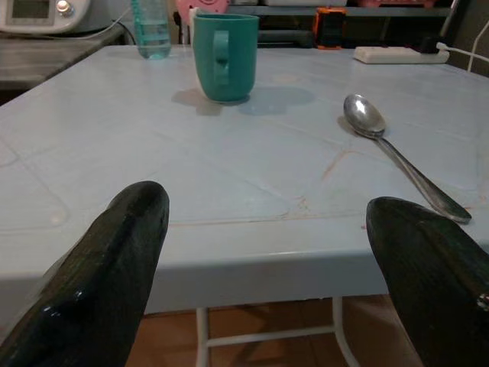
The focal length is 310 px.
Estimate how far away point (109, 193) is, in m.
0.218
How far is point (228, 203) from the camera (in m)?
0.212
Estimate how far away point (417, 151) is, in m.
0.286
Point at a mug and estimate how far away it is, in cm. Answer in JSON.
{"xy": [223, 55], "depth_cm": 32.7}
